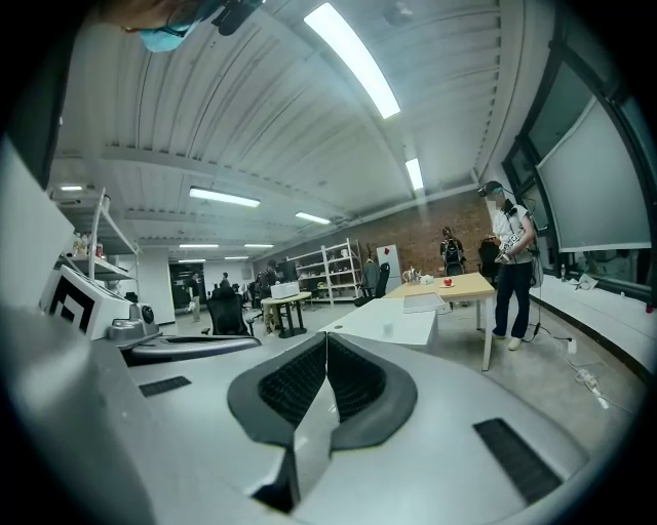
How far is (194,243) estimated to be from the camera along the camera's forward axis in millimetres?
4089

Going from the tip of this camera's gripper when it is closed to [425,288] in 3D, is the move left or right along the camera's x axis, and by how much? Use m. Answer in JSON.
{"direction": "right", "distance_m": 1.034}

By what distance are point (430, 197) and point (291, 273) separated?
464.5cm

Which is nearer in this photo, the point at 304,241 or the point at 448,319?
the point at 448,319

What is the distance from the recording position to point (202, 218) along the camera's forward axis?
10.453 ft

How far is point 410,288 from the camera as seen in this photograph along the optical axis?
1.64m

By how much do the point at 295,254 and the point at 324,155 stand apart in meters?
5.13

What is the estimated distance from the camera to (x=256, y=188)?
2404mm

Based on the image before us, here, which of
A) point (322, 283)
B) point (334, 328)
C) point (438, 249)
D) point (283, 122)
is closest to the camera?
point (334, 328)

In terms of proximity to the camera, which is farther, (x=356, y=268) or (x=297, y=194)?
(x=356, y=268)

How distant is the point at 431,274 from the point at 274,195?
4.27 meters

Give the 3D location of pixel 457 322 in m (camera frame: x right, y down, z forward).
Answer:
(2.009, 1.006, 1.887)

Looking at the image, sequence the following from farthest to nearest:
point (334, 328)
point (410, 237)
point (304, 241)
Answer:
point (304, 241) → point (410, 237) → point (334, 328)

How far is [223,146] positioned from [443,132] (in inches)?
125.05

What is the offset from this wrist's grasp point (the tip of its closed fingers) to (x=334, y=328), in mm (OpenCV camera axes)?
(45, 375, 777)

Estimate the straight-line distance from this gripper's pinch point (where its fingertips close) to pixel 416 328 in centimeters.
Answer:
75.9

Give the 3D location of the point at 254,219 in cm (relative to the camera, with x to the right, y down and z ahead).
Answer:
(-211.4, -108.8, 413.8)

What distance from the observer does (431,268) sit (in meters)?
3.71

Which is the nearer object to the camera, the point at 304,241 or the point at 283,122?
the point at 283,122

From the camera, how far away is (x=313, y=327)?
3089mm

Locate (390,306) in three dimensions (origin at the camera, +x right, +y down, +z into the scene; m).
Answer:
(0.492, 0.379, 1.136)

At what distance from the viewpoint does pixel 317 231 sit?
5584 millimetres

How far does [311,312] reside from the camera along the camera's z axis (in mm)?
4407

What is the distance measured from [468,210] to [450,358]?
370.1 centimetres

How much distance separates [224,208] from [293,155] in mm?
2170

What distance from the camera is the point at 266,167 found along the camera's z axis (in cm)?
217.4

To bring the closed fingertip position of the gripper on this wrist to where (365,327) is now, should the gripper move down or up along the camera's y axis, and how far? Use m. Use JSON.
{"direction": "down", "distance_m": 0.343}
